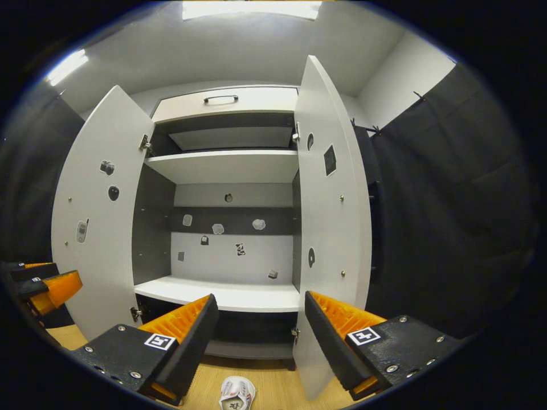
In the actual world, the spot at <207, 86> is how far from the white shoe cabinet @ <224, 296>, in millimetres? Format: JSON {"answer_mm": 2509}
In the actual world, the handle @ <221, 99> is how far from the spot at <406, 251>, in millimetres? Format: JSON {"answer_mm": 1262}
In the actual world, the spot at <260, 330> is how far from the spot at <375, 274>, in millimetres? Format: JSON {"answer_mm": 855}
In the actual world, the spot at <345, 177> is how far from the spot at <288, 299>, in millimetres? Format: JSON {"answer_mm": 434}
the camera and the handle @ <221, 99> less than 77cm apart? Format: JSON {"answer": true}
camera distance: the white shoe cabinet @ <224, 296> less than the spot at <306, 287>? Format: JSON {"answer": false}
